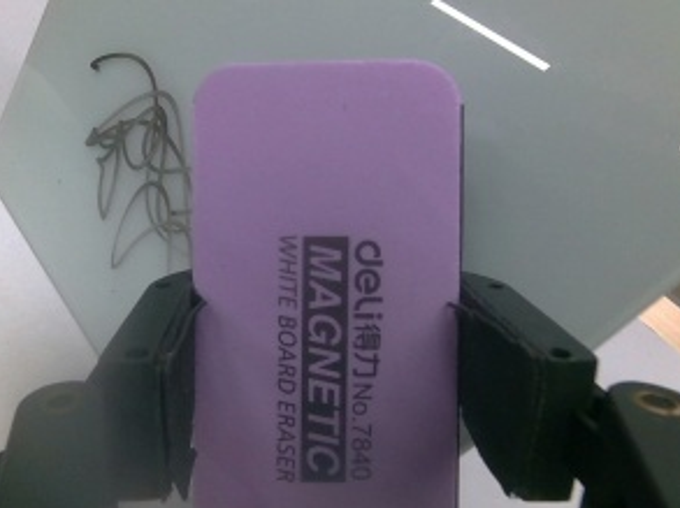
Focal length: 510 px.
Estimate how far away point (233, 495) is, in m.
0.081
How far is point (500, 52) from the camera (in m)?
0.106
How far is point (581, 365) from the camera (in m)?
0.065
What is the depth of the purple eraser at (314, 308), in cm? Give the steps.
Real size ≈ 3.9 cm
Edges: (205, 308), (449, 308)
Size in the image = 449 − 205 = 244 px
Distance from the camera = focal length × real size / size in the image = 510 × 3.9 / 244 = 8.2 cm
